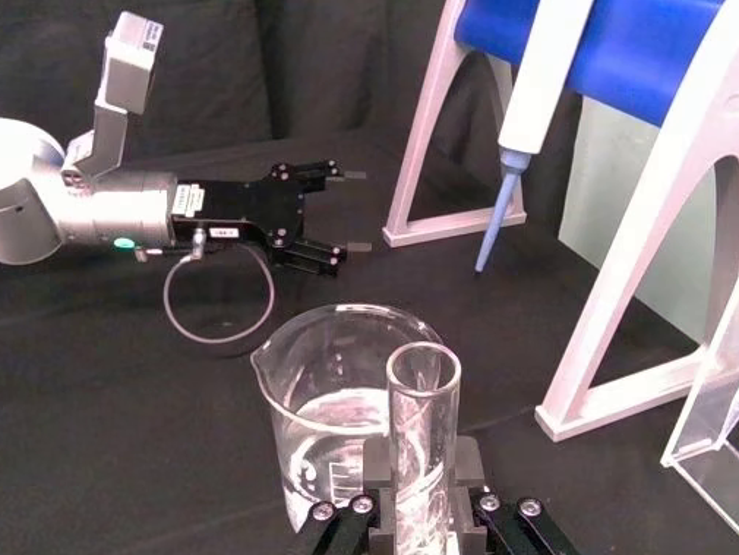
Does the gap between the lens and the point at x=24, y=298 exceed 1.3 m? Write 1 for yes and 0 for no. 0
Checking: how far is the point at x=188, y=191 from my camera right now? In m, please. 0.444 m
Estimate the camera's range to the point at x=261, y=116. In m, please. 0.844 m
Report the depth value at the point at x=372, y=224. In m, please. 0.653 m
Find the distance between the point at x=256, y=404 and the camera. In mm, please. 429 mm
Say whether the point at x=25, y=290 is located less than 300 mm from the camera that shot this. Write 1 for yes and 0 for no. 0
